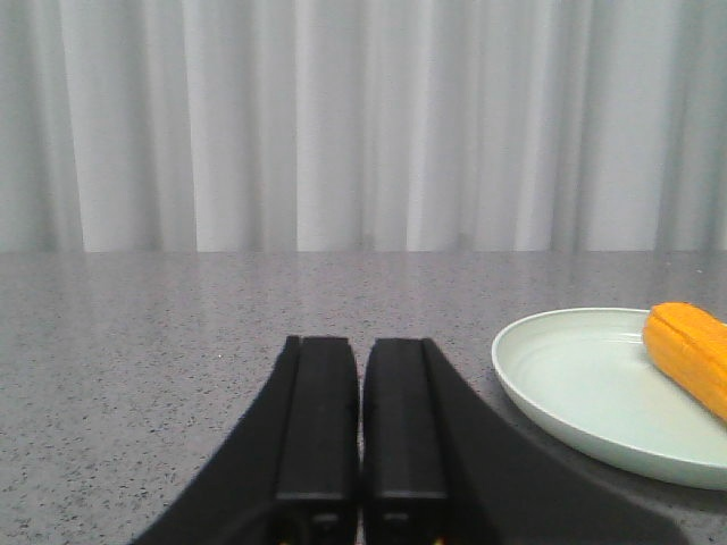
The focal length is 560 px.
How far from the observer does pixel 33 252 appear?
74.7cm

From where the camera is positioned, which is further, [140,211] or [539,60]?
[140,211]

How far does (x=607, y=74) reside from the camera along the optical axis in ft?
2.25

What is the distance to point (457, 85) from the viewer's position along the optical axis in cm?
68.6

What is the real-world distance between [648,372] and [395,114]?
43.1 centimetres

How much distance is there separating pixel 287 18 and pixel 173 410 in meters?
0.50

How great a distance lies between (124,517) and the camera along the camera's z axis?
25.4cm

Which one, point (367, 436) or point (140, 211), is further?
point (140, 211)

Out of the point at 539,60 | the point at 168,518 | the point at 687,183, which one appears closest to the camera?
the point at 168,518

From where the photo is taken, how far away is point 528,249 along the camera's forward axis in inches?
28.36

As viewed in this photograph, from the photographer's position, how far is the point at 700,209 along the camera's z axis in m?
0.72

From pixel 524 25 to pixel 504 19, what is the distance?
0.078 ft

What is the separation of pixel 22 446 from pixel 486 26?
24.41 inches

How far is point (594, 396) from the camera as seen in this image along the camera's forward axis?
343 mm

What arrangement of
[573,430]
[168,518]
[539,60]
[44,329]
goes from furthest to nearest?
[539,60]
[44,329]
[573,430]
[168,518]

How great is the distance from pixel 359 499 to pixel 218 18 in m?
0.69

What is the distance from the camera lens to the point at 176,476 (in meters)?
0.28

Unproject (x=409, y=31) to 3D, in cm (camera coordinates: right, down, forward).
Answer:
(5.3, -25.6, 66.2)

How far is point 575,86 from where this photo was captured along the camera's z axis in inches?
27.05

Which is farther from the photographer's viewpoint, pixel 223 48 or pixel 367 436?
pixel 223 48

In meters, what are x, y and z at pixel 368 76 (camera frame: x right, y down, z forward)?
(0.005, -0.210, 0.686)

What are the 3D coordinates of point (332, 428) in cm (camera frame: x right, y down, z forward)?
(-0.5, 2.8, 8.5)
